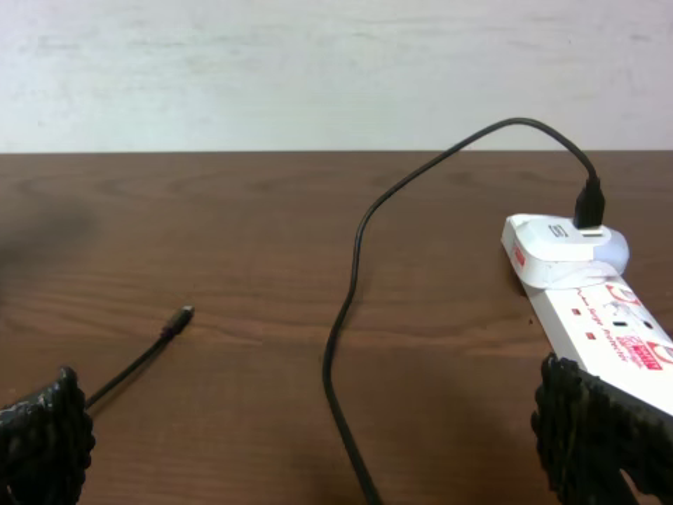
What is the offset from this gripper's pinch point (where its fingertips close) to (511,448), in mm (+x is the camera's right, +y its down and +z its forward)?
(102, 73, 161)

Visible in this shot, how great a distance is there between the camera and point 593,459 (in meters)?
0.086

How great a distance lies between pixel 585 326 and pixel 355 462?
168 millimetres

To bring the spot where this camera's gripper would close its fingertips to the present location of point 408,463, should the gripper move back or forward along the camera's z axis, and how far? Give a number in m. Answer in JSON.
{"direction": "forward", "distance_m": 0.153}

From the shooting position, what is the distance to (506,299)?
357 millimetres

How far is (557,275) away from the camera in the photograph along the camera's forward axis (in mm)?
320

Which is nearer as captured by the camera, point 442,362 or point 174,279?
point 442,362

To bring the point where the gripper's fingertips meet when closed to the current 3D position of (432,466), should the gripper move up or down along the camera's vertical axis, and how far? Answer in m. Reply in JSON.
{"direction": "down", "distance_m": 0.080}

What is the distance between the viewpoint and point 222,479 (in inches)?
9.39

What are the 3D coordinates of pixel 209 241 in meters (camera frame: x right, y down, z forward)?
(-0.122, -0.010, 0.430)

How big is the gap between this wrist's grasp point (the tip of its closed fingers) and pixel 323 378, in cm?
20.6

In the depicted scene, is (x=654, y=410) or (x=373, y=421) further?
(x=373, y=421)

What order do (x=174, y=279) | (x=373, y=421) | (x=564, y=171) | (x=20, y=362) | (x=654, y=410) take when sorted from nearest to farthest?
(x=654, y=410) < (x=373, y=421) < (x=20, y=362) < (x=174, y=279) < (x=564, y=171)

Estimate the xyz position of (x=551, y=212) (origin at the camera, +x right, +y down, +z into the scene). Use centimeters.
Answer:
(21.1, -3.9, 46.3)

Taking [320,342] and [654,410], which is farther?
[320,342]

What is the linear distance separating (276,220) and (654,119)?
0.476 m

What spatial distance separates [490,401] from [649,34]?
0.481 metres

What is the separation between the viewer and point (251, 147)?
1.998 ft

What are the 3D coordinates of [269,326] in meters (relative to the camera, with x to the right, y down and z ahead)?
(-0.050, 0.054, 0.335)

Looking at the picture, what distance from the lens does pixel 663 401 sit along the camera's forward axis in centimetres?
25.0

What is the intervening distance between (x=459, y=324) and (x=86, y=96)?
0.548 meters

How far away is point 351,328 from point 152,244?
22.0 cm

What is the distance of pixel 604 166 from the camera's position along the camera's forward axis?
54.9cm

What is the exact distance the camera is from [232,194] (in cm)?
51.0

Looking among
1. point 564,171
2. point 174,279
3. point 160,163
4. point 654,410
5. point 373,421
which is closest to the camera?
point 654,410

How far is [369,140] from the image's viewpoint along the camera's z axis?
599 millimetres

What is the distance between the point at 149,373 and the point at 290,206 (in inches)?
9.40
